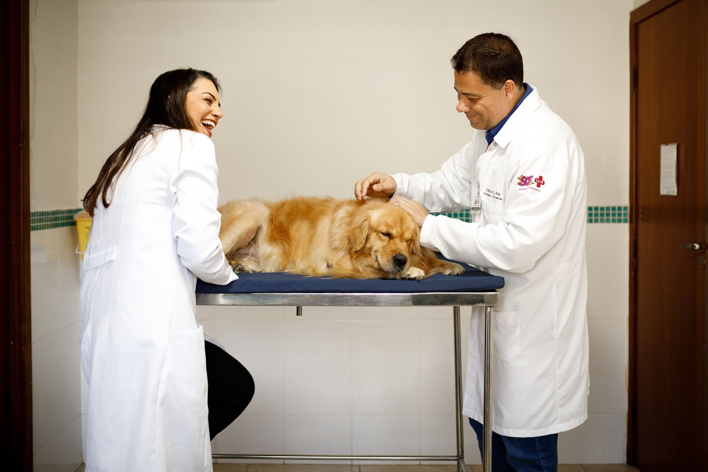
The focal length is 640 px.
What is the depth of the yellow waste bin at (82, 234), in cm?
365.8
